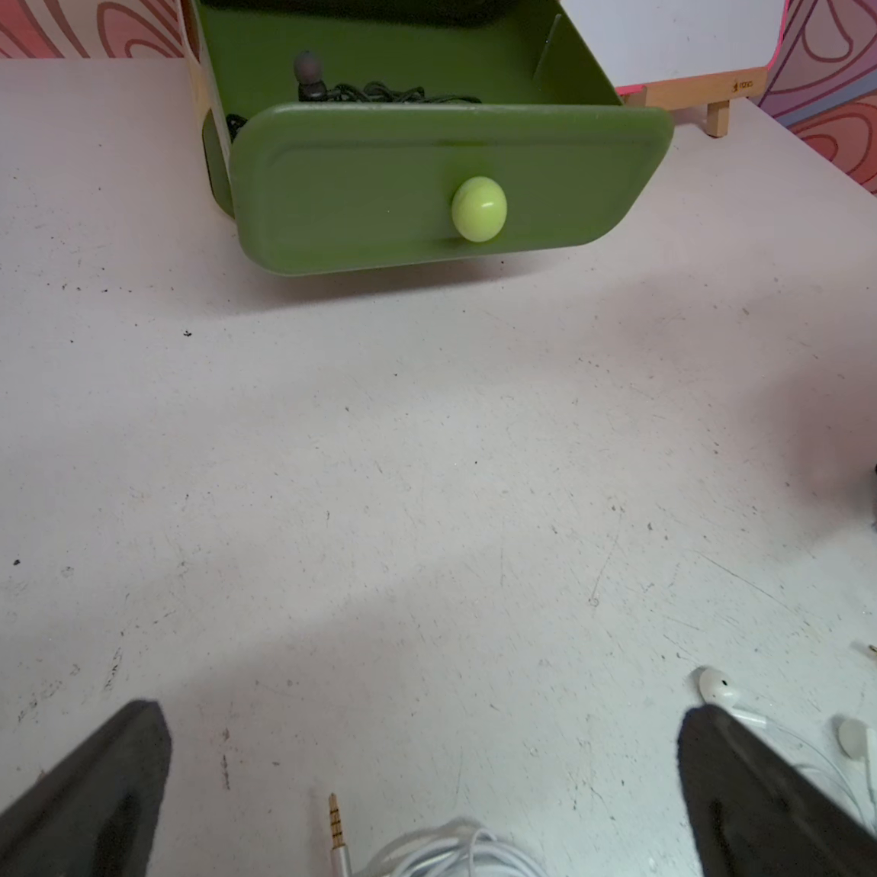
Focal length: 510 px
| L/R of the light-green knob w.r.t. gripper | right |
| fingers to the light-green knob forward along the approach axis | 17 centimeters |
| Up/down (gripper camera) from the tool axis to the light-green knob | up |
